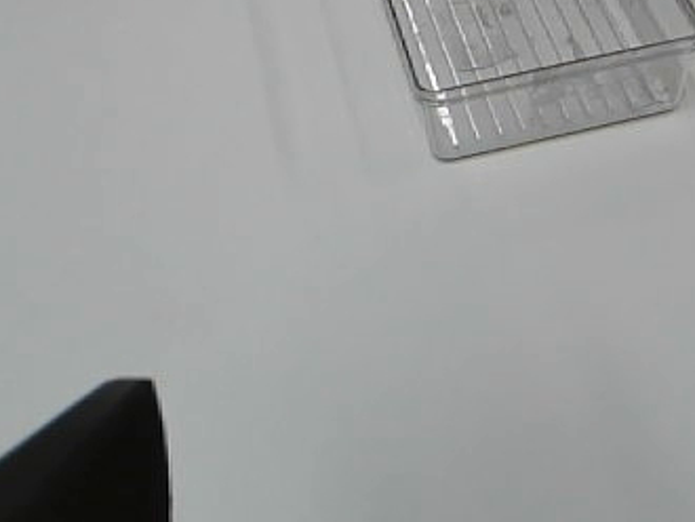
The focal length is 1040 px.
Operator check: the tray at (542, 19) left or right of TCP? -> Should be right.
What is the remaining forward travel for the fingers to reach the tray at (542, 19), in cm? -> That'd be 42.8 cm.
